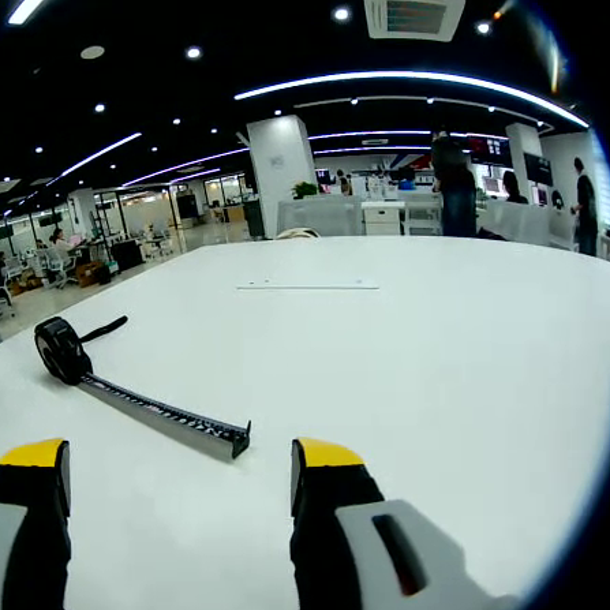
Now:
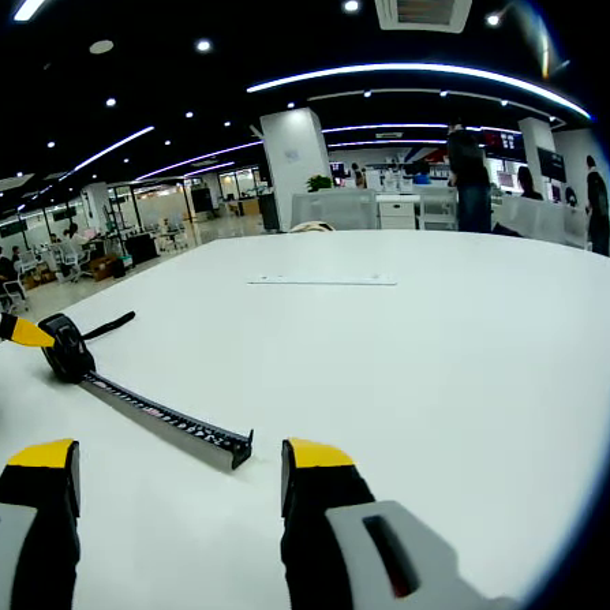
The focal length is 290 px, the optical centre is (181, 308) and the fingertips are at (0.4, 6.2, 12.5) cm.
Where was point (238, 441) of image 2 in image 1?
[236, 432]
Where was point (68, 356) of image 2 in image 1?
[66, 358]
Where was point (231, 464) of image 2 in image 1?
[231, 454]
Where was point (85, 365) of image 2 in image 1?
[82, 366]
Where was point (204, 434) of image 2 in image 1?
[203, 427]
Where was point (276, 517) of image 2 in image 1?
[285, 516]
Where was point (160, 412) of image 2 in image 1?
[160, 409]
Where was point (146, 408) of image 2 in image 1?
[146, 406]
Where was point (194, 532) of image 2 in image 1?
[194, 526]
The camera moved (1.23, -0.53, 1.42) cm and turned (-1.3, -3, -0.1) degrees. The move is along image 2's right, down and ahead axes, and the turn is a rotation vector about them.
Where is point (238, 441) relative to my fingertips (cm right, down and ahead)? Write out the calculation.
In image 1: (236, 432)
Lens distortion: too large to triangulate
Depth by eye ≈ 19.3 cm
Right of the camera ≈ 4.1 cm
Down from the camera ≈ 9.7 cm
Offset = (right, down, depth) - fingertips = (4.1, 9.7, 19.3) - (0.4, 6.2, 12.5) = (3.7, 3.5, 6.8) cm
If I closed now, would that point be between the fingertips? no
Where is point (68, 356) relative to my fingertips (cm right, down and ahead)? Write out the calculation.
In image 1: (66, 358)
Lens distortion: too large to triangulate
Depth by eye ≈ 34.7 cm
Right of the camera ≈ -14.4 cm
Down from the camera ≈ 6.2 cm
Offset = (right, down, depth) - fingertips = (-14.4, 6.2, 34.7) - (0.4, 6.2, 12.5) = (-14.8, 0.0, 22.2) cm
If I closed now, would that point be between the fingertips? no
